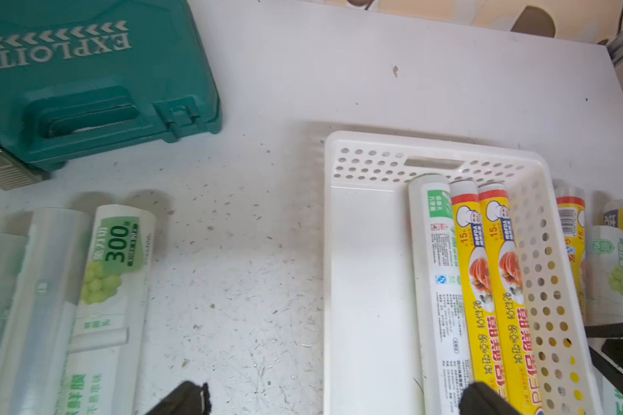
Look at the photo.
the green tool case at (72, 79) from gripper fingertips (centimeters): 35.9
